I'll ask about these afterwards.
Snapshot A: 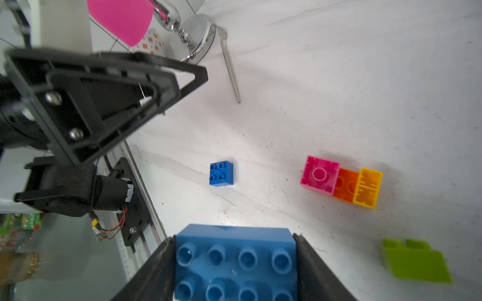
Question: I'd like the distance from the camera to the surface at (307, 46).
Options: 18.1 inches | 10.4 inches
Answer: 10.4 inches

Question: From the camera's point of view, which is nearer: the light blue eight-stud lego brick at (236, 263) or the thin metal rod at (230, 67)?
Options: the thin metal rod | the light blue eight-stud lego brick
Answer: the light blue eight-stud lego brick

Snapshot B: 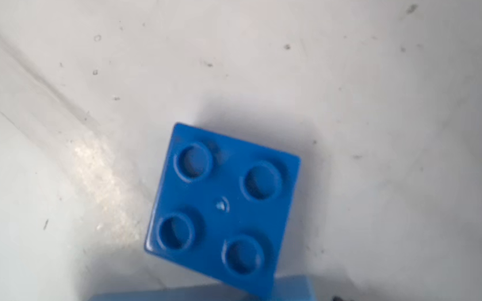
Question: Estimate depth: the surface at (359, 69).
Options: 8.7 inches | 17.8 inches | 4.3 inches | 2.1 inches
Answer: 4.3 inches

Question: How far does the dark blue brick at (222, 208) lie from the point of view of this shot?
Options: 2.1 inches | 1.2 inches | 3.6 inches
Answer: 3.6 inches

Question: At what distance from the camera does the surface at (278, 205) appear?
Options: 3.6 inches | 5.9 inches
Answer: 3.6 inches

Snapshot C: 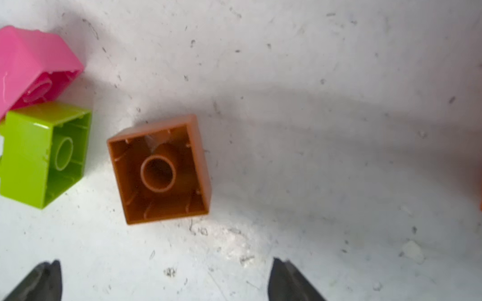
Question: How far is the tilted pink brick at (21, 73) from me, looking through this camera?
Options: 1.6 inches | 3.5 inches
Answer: 3.5 inches

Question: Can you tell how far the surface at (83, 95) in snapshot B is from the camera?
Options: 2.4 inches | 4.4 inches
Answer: 4.4 inches

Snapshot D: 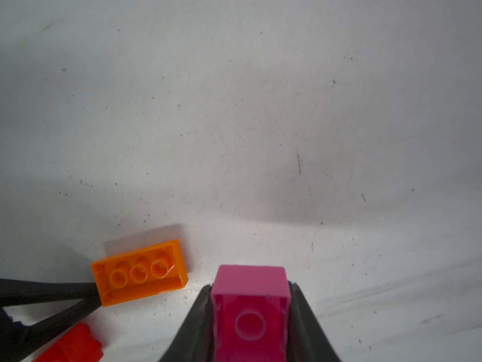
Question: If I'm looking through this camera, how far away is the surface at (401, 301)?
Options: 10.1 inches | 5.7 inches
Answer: 5.7 inches

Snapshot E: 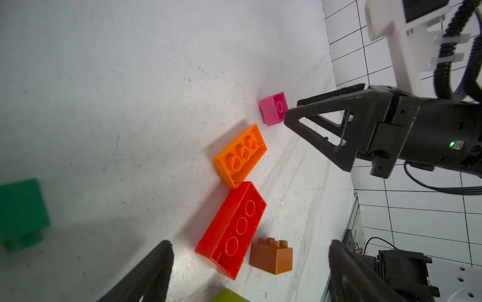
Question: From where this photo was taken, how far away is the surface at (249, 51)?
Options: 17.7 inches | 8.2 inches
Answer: 8.2 inches

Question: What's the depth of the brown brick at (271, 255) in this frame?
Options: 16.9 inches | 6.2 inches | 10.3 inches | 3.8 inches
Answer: 6.2 inches

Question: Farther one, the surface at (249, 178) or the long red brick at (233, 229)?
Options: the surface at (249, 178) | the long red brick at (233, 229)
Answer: the surface at (249, 178)

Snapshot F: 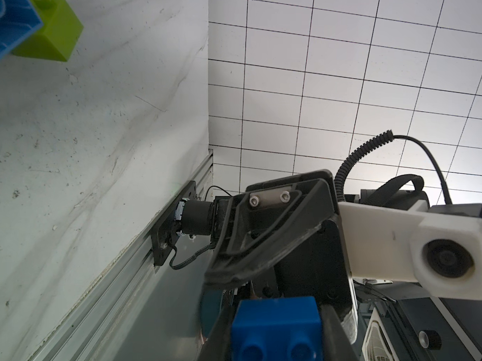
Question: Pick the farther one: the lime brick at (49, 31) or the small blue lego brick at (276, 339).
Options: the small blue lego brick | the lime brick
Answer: the lime brick

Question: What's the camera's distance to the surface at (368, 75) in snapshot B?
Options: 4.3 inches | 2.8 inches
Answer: 4.3 inches

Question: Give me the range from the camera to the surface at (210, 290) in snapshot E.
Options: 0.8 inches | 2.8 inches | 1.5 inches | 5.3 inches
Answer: 5.3 inches

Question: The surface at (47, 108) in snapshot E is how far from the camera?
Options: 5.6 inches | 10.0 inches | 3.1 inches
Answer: 3.1 inches

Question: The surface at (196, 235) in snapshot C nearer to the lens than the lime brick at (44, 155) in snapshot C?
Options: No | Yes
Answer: No

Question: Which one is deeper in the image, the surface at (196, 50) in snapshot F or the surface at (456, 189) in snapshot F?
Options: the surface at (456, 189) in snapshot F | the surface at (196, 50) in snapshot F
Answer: the surface at (456, 189) in snapshot F

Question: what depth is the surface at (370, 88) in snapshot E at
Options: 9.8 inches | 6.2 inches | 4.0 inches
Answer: 6.2 inches

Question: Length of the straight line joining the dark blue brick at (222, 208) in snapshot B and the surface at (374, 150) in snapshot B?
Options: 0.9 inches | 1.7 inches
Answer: 1.7 inches

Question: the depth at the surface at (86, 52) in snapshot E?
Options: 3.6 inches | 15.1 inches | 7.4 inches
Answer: 3.6 inches

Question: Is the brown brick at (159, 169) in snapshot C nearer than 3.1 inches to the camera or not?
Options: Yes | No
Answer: No

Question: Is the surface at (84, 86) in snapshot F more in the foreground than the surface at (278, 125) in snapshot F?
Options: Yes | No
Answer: Yes

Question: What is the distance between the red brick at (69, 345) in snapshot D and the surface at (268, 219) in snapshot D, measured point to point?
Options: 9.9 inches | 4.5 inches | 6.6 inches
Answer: 6.6 inches

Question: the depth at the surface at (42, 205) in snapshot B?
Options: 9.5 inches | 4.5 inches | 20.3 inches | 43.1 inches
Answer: 4.5 inches

